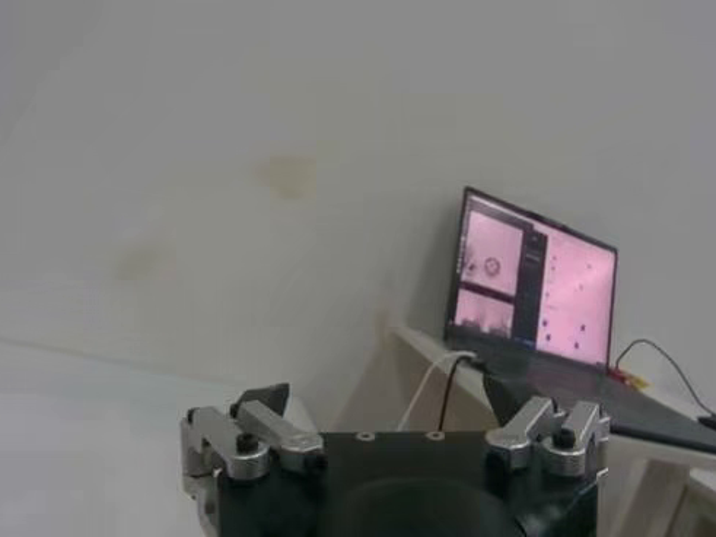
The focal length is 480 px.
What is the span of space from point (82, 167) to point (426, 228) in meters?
0.52

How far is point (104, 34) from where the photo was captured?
0.62 meters

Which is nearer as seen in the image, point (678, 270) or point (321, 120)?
point (321, 120)

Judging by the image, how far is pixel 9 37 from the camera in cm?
58.9

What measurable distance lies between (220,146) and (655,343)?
95.9 centimetres

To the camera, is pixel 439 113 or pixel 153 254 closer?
pixel 153 254

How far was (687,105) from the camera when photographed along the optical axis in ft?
3.22

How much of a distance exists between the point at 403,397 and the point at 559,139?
55.3 centimetres

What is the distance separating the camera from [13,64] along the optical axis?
1.952ft

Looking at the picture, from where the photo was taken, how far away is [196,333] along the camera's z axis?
71.1 centimetres

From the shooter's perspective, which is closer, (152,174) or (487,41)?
(152,174)

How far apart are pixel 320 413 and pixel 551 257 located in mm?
488

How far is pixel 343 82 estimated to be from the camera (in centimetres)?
73.7

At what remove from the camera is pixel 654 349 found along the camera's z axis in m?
1.01

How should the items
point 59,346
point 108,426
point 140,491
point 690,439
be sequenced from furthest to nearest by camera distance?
point 59,346 > point 690,439 > point 108,426 > point 140,491

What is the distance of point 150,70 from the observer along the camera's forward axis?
647 mm

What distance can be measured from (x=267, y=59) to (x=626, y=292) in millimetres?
830

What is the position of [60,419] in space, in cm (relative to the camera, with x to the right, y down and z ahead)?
(-29.1, 14.7, 46.8)

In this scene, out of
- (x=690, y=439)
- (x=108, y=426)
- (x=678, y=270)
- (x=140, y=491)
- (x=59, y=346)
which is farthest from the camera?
(x=678, y=270)

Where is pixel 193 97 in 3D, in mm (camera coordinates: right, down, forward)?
(-227, -236, 669)

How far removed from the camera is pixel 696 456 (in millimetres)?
569

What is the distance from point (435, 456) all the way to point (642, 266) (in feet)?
3.35

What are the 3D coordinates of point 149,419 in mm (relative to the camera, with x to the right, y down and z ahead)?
(-235, 170, 540)
